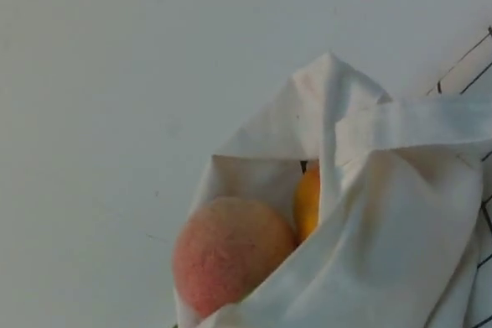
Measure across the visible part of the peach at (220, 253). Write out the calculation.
Real size ≈ 7.3 cm
Opposite edges: (174, 283), (281, 215)
Size in pixels = √((281 − 174)² + (283 − 215)²) = 127 px
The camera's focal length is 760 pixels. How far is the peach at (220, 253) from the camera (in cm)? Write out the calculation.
Depth = focal length × real size ÷ size in pixels = 760 × 7.3 ÷ 127 = 43.7 cm
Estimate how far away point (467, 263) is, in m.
0.391
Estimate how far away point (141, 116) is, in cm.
59.3
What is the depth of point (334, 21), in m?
0.545
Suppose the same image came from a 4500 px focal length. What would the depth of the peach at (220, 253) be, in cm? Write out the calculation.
Depth = focal length × real size ÷ size in pixels = 4500 × 7.3 ÷ 127 = 258.7 cm
